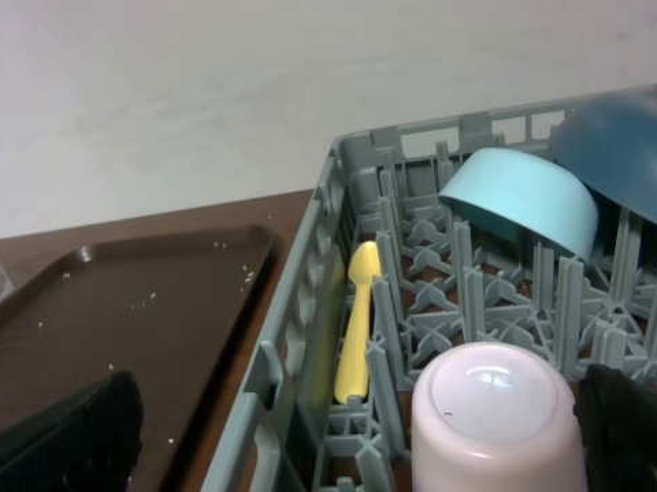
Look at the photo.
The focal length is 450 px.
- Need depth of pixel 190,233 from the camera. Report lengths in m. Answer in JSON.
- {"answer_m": 0.558}
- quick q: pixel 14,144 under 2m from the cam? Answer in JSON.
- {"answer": true}
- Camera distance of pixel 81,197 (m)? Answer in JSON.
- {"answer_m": 0.690}
